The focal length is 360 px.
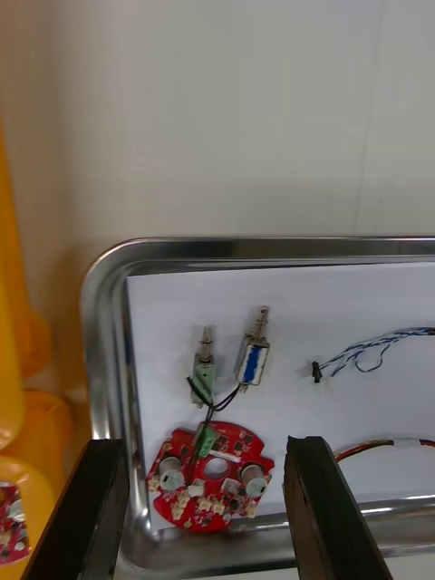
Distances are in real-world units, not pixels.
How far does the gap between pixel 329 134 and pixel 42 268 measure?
0.189 m

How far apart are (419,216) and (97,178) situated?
0.204 m

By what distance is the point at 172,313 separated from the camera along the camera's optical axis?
22.9 cm

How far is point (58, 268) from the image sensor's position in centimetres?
21.4

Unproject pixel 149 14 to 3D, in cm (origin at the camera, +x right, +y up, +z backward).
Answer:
(-3.0, 13.8, -18.2)

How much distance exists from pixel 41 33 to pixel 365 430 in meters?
0.335

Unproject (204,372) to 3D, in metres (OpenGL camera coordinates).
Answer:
(-0.003, -0.061, -0.237)

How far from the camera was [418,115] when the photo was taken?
0.698ft

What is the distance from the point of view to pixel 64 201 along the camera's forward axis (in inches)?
8.01

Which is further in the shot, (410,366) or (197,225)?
(410,366)

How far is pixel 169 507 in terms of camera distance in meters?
0.263

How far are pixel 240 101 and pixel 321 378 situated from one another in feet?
0.634

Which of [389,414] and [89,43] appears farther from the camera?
[389,414]

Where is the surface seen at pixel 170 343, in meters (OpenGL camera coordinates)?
(-0.025, -0.041, -0.236)

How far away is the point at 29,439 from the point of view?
0.186 meters

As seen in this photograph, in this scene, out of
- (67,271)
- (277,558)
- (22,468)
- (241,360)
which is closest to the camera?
(22,468)

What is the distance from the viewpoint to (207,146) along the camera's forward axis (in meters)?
0.204

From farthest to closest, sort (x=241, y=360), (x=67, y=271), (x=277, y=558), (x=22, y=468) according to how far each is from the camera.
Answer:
1. (x=277, y=558)
2. (x=241, y=360)
3. (x=67, y=271)
4. (x=22, y=468)

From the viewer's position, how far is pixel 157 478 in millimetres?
257

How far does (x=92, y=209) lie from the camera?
0.207 m

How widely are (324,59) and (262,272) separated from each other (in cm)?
12.7

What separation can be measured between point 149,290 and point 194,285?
1.12 inches

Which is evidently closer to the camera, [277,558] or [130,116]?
[130,116]
